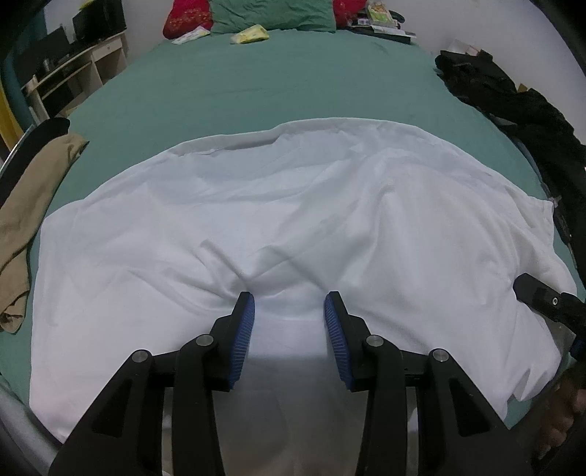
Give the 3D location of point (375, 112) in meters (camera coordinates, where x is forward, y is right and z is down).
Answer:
(0.261, 0.117, -0.173)

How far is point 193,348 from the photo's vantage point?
2.85 inches

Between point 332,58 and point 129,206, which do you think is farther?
point 332,58

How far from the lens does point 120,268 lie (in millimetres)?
131

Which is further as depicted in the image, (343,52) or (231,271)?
(343,52)

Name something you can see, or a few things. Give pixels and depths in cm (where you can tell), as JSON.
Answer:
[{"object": "large white cotton shirt", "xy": [293, 227], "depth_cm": 14.1}, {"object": "green pillow", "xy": [273, 14]}, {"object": "tan cloth", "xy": [26, 219]}, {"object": "green-sheeted bed", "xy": [278, 84], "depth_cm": 29.8}]

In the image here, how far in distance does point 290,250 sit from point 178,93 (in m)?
0.367

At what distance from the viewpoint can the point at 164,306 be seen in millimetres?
120

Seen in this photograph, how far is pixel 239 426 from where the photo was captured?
3.36 inches

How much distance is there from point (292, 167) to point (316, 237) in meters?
0.073

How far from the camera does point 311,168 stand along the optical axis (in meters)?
0.176

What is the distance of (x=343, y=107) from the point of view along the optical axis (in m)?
0.262

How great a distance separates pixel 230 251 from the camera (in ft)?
0.439

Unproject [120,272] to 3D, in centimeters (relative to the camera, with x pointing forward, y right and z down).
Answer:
(12.9, -12.3, 2.5)

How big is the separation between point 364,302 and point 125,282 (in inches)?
6.22

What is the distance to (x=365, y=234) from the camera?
0.446 ft

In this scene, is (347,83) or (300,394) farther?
(347,83)

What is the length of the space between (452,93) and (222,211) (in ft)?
1.958
